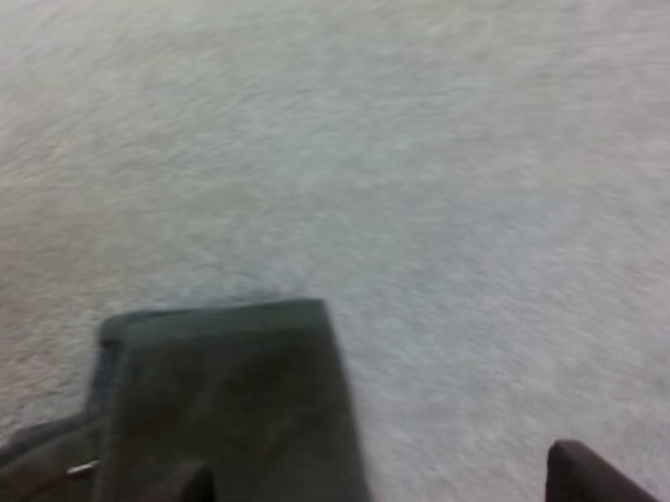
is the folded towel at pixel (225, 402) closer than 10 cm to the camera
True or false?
False
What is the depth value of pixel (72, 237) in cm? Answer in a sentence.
Relative to the camera, pixel (72, 237) sits at a depth of 27.8 cm.
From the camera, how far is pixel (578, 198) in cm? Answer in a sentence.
The camera sees pixel (578, 198) at a depth of 31.4 cm.
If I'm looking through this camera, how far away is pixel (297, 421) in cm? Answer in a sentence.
The z-distance from the camera to pixel (297, 421) is 22.1 cm.
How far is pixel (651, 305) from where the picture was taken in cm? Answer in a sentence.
In camera coordinates, pixel (651, 305) has a depth of 31.3 cm.
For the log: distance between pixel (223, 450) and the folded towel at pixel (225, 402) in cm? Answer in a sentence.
Pixel (223, 450) and the folded towel at pixel (225, 402) sit about 1.5 cm from each other.
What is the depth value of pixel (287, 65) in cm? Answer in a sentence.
Pixel (287, 65) is at a depth of 30.0 cm.
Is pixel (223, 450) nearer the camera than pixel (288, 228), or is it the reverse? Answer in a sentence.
Looking at pixel (223, 450) and pixel (288, 228), the camera sits closer to pixel (223, 450).
